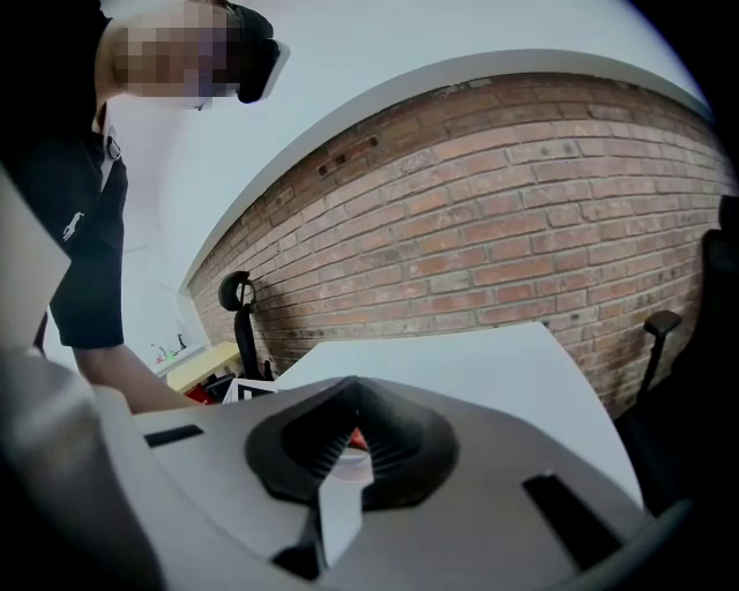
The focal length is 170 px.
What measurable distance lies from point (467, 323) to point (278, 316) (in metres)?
0.832

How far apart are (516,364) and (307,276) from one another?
70.7cm

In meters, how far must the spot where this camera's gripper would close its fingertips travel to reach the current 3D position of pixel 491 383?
0.328

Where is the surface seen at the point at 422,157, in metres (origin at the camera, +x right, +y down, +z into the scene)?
(0.145, -0.368, 0.393)

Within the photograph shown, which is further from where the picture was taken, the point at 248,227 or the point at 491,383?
the point at 248,227

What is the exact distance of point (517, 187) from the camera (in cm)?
32.0

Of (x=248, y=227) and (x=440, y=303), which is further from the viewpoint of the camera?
(x=248, y=227)

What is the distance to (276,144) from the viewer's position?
397mm

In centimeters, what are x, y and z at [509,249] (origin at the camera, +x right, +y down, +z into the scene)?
(36.6, -11.2, 37.4)

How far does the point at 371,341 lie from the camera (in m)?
0.631

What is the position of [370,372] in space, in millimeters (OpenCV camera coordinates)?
(5, 221, 461)

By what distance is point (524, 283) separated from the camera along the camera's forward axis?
37.7cm

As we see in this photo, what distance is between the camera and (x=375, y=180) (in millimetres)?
461

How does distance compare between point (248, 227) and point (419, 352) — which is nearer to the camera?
point (419, 352)

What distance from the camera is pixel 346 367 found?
51.6 centimetres

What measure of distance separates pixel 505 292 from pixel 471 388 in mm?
279

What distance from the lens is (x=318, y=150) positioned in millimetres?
492

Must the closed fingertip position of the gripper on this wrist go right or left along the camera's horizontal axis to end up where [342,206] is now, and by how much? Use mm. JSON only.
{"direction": "left", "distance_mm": 77}

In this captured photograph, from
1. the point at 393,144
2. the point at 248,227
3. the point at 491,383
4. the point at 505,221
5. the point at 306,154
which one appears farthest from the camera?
the point at 248,227

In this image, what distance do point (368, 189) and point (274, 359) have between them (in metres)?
1.088

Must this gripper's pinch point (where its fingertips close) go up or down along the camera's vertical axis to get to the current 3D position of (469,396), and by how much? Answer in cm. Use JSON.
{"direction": "down", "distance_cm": 14.4}

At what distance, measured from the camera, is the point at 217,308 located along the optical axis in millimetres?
1204

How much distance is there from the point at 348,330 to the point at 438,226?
480 millimetres

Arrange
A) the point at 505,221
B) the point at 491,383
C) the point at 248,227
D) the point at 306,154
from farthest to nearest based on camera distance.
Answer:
the point at 248,227
the point at 306,154
the point at 505,221
the point at 491,383

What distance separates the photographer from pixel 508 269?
388mm

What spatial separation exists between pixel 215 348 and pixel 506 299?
1.926 metres

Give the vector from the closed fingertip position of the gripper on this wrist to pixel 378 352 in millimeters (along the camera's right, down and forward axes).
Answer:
(38, 140, 440)
